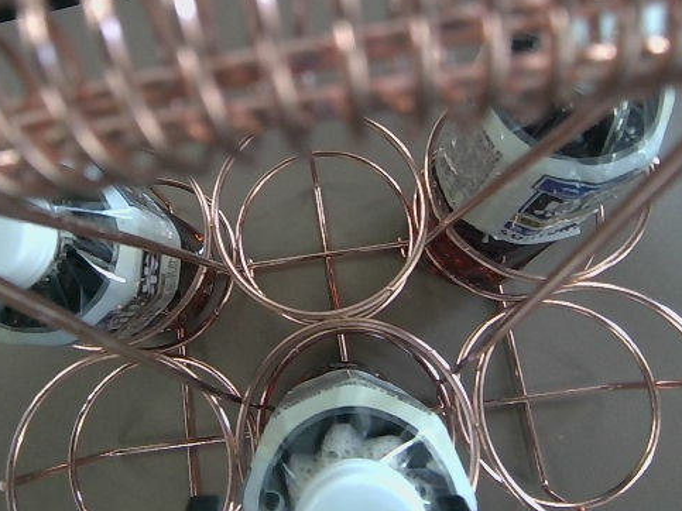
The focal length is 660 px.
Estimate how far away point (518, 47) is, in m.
0.132
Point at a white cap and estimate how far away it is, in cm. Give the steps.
Position in the image: (355, 484)
Edge pixels: (307, 485), (411, 485)
Apparent span = 411 - 307 = 104 px
Actual span ≈ 2.7 cm
Distance from the camera = focal length * actual span / apparent span = 660 * 2.7 / 104 = 17.1 cm
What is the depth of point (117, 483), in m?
0.343
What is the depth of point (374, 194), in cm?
37.5
